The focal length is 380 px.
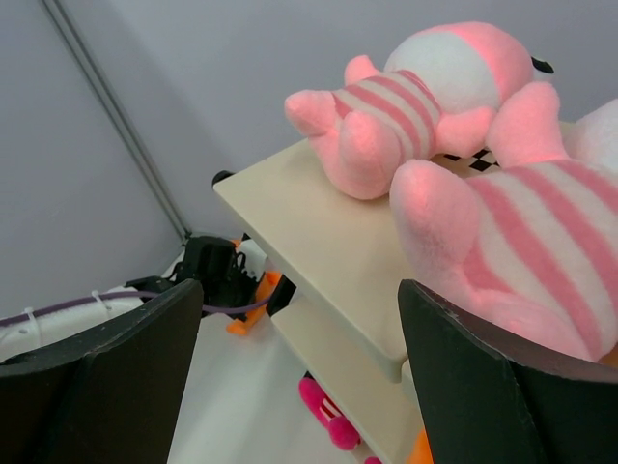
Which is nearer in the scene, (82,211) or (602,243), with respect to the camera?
(602,243)

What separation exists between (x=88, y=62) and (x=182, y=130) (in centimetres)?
22.7

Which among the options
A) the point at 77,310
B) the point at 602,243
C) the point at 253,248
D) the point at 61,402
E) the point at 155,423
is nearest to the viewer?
the point at 61,402

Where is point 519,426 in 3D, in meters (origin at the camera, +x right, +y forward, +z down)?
(0.037, 0.066, 0.034)

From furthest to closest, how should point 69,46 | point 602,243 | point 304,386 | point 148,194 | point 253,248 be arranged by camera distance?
point 148,194 > point 69,46 > point 253,248 > point 304,386 > point 602,243

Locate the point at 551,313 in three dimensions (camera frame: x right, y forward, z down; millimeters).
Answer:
(77, 118, 25)

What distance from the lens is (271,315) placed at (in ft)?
1.601

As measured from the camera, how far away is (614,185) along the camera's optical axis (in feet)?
0.451

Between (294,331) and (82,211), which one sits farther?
(82,211)

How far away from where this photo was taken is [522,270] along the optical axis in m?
0.129

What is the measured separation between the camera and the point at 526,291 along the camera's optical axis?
126 mm

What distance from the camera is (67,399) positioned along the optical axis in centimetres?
6.5

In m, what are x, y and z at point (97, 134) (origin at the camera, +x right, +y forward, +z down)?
(-0.464, 0.820, -0.219)

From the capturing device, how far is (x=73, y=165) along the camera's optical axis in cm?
78.4

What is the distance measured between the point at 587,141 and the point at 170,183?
92.9 cm

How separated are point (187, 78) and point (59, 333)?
0.506 m

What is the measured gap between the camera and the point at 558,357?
7.7cm

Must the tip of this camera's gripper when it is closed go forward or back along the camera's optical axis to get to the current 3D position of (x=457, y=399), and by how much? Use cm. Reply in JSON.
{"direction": "back", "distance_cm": 5.7}

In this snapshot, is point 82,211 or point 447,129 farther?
point 82,211

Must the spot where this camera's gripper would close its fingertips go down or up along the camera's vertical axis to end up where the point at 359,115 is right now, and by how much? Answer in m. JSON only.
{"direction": "up", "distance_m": 0.090}

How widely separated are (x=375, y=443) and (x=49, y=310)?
1.209 ft

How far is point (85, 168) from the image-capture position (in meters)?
0.806

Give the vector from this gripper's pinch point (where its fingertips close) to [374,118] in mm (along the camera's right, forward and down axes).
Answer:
(42, 75, -89)

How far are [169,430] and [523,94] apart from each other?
7.72 inches

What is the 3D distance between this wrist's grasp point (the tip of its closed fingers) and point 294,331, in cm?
31.6

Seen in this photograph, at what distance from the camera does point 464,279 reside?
138 mm

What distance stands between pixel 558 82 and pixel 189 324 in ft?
1.754
